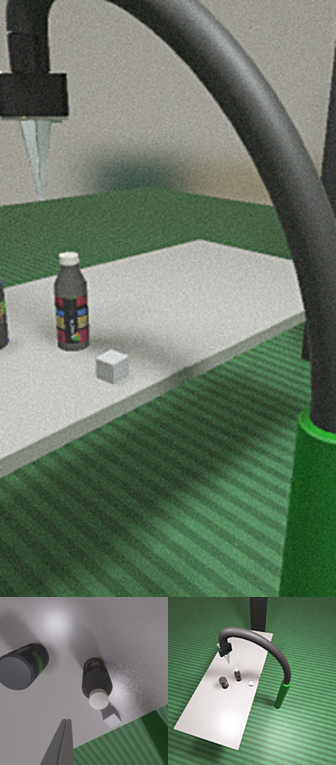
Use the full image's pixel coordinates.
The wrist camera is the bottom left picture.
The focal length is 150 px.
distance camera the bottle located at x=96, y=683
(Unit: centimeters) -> 25.3 cm
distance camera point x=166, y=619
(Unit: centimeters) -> 33.7 cm
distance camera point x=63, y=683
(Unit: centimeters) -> 40.2 cm
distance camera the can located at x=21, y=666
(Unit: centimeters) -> 25.9 cm
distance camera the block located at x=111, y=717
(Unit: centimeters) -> 39.7 cm
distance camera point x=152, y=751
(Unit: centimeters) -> 130.2 cm
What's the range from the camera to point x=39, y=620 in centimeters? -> 34.6 cm
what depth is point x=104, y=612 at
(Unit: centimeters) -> 33.6 cm
